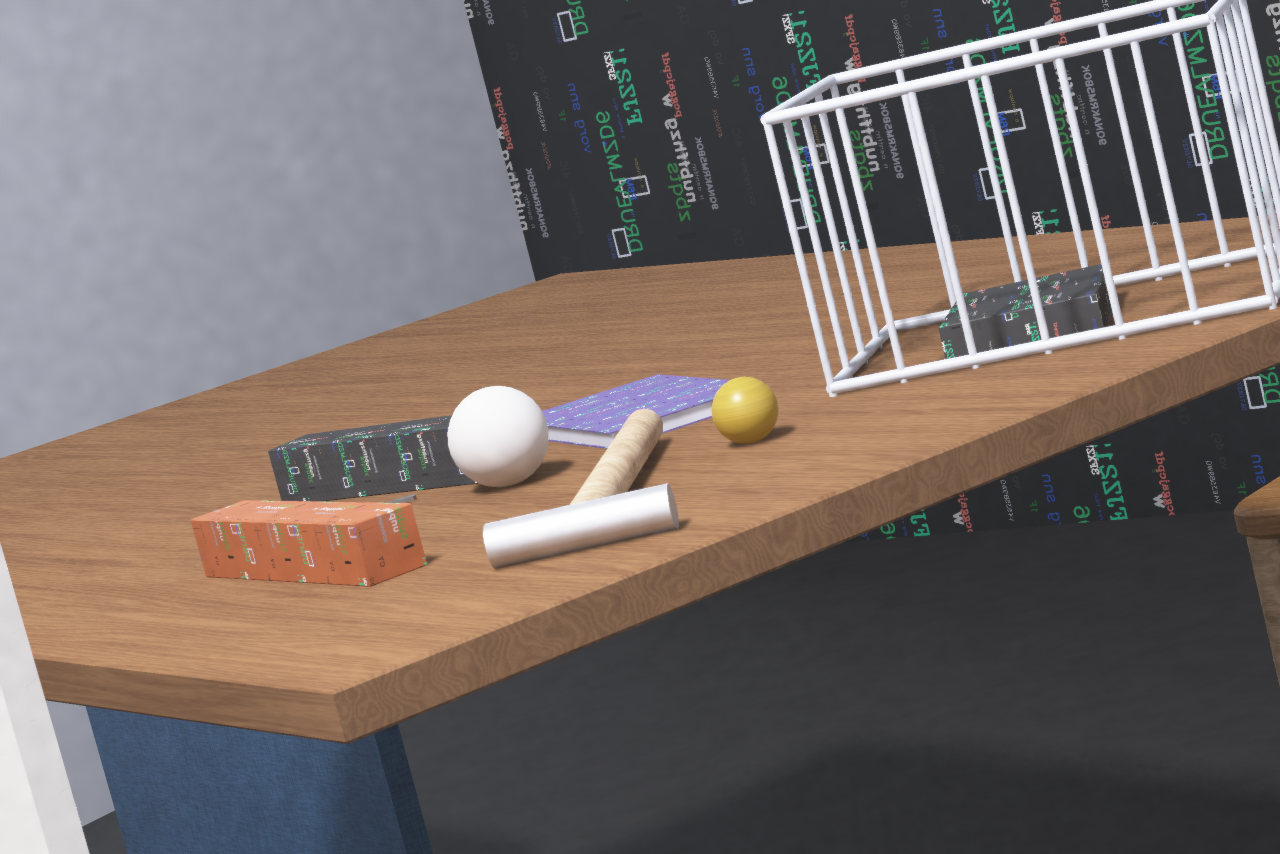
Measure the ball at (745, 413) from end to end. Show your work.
True size ≈ 4.2 cm
Opposite edges: (745, 377), (745, 443)
Size in the image = 443 − 377 = 66 px
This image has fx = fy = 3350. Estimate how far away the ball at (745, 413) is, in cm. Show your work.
Distance = focal length × true size / size in the image = 3350 × 4.2 / 66 = 213.2 cm
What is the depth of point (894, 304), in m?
2.585
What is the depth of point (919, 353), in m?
2.325
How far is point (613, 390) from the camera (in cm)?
242.9
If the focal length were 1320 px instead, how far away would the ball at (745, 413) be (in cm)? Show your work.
Distance = focal length × true size / size in the image = 1320 × 4.2 / 66 = 84.0 cm
